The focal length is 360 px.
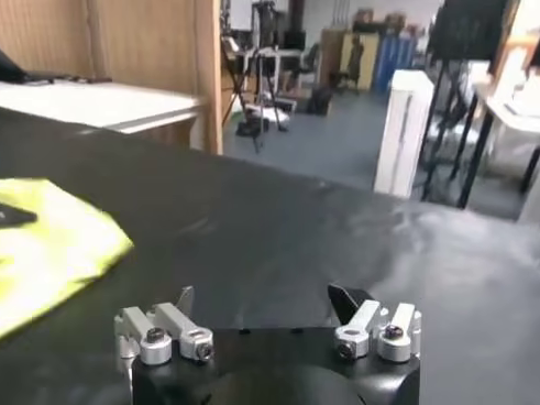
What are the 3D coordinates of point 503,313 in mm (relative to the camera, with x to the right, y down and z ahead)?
(213, 101, 344)

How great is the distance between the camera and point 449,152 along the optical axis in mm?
3516

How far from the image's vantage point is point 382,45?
6753 mm

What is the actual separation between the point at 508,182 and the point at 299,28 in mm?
4959

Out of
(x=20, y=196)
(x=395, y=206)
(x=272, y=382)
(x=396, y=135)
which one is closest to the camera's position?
(x=272, y=382)

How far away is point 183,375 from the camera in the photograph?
5.25 inches

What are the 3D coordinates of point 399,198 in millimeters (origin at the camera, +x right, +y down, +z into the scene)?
(196, -6, 564)

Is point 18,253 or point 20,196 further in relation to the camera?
point 20,196

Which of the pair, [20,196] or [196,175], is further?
[196,175]

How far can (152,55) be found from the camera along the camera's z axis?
165.0cm

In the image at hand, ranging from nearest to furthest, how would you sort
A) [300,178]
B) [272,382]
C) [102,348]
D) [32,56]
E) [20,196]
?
1. [272,382]
2. [102,348]
3. [20,196]
4. [300,178]
5. [32,56]

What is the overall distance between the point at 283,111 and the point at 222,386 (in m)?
5.019

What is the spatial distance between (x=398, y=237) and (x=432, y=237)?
0.044m

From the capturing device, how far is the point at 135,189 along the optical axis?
0.529 metres

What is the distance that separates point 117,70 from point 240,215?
1584 millimetres

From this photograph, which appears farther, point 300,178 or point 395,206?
point 300,178

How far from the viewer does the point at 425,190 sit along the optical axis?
2.280 m

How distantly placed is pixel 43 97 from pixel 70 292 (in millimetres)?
1136

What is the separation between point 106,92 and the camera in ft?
4.362

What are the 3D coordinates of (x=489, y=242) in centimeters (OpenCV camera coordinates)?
(26.8, 4.9, 45.9)

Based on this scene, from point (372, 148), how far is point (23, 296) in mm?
3843

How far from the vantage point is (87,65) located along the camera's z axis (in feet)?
7.158

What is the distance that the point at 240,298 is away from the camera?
1.086ft
